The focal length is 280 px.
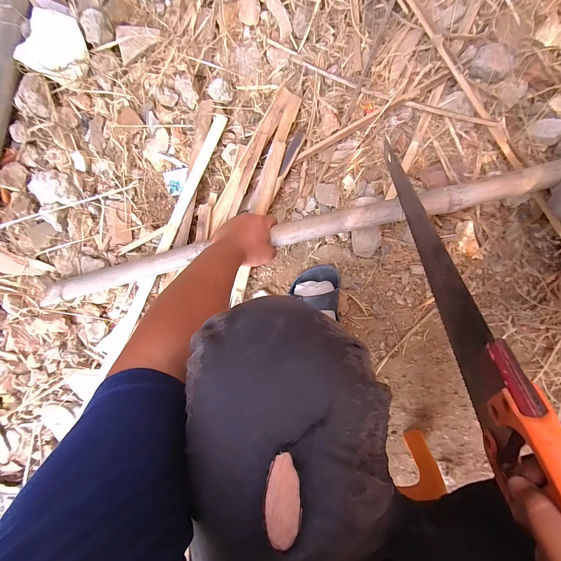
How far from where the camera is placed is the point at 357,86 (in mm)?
521

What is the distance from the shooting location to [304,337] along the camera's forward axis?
0.195 meters

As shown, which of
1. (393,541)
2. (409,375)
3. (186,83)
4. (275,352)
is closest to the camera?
(275,352)

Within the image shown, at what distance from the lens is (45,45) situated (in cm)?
51.8

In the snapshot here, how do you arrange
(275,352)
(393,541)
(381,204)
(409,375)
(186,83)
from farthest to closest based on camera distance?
(409,375), (186,83), (381,204), (393,541), (275,352)

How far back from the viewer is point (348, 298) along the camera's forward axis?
0.603 meters

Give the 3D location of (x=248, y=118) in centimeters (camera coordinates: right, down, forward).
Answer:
(-6.4, -32.7, 56.1)

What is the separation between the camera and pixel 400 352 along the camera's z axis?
1.991 feet

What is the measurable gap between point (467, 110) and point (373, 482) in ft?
1.980

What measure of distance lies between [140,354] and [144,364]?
15 mm

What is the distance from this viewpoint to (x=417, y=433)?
24.95 inches

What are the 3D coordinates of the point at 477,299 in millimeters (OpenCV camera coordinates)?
(400, 38, 565)

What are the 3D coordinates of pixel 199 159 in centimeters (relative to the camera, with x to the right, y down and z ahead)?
(-16.0, -23.9, 55.4)

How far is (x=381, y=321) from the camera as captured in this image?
60.2 centimetres

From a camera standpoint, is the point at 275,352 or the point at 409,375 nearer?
the point at 275,352

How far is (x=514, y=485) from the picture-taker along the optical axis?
243 mm

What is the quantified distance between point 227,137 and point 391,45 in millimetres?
348

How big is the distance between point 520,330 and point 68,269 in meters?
0.958

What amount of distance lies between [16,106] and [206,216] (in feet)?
1.480

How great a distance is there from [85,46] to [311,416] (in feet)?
2.505

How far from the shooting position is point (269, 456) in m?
0.173

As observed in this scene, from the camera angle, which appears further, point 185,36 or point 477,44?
point 185,36

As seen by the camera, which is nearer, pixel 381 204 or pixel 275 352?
pixel 275 352
